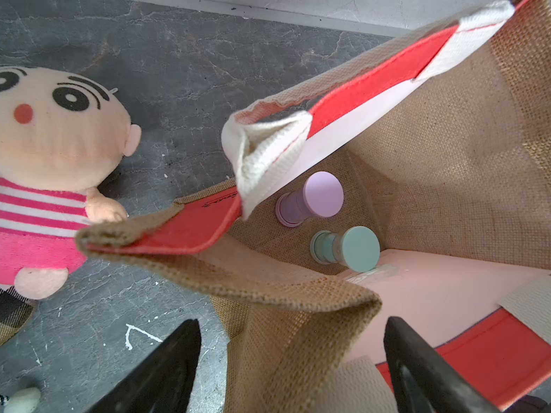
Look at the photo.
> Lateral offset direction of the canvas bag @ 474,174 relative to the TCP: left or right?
Right.
